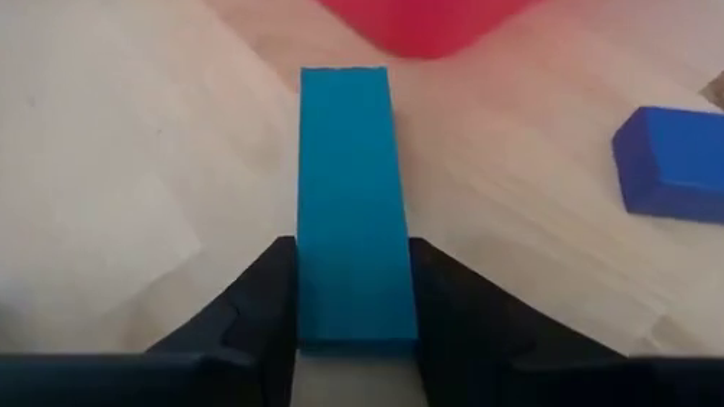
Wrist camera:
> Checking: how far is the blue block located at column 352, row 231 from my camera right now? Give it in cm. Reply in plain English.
The distance between the lens and the blue block located at column 352, row 231 is 9.0 cm.
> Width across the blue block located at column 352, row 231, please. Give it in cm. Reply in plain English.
Side to side, the width of the blue block located at column 352, row 231 is about 2.0 cm.
